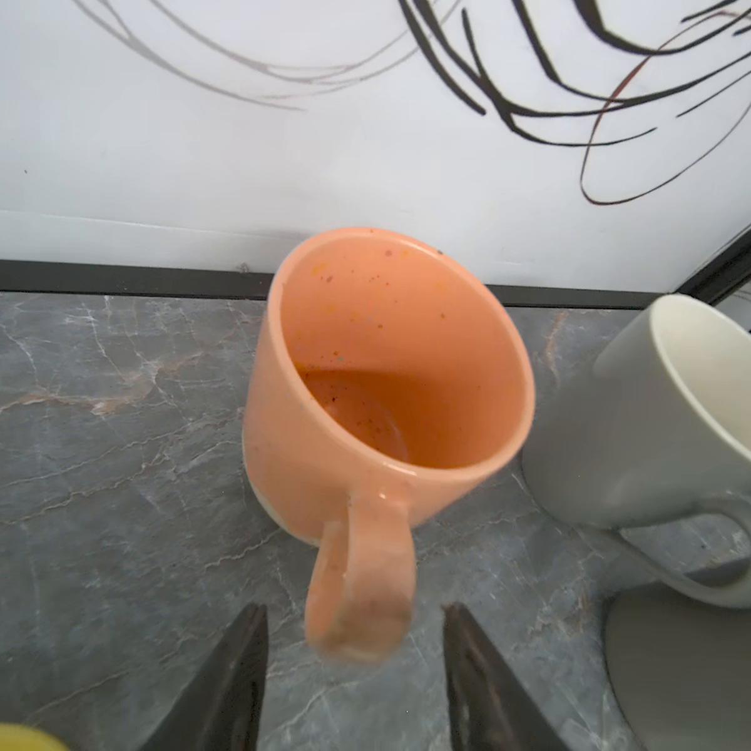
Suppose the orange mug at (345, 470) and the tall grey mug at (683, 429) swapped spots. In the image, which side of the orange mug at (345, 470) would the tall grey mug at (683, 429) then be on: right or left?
left
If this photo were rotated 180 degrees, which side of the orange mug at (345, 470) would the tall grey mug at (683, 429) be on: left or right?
left
